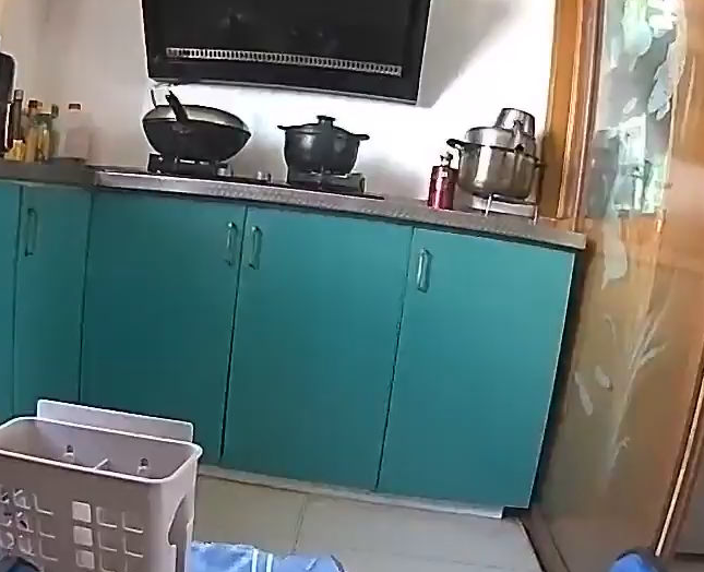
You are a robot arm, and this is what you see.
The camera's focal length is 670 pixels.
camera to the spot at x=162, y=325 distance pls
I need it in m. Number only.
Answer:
1.65
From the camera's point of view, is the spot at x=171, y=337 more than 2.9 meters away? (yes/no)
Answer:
no
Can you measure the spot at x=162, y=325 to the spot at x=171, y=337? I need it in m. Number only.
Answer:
0.04
